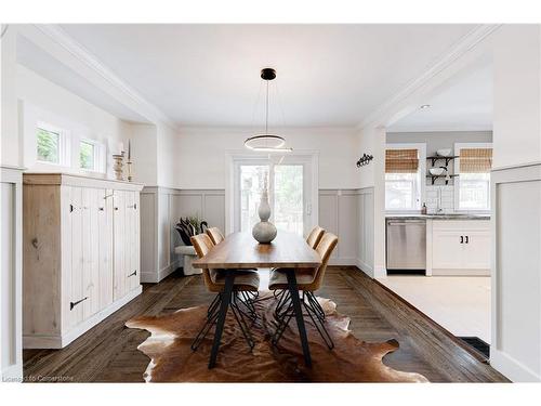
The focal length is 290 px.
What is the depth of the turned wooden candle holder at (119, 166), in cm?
350.3
